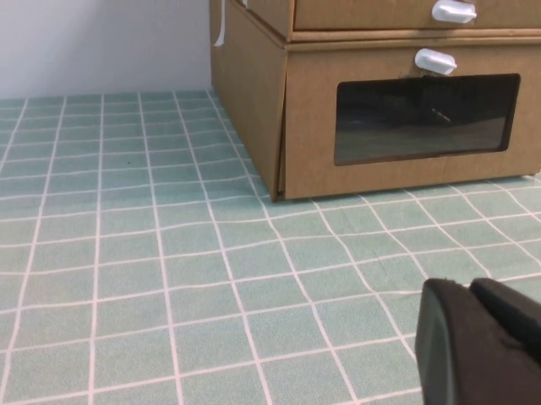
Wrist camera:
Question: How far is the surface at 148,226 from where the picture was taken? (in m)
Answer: ~0.435 m

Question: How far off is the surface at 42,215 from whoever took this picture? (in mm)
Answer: ~442 mm

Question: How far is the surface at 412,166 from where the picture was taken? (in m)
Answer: ~0.492 m

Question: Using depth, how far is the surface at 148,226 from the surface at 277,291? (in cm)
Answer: ~13.4 cm

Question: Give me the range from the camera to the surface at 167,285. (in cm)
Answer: ~37.0 cm

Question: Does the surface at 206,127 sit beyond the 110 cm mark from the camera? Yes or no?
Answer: No

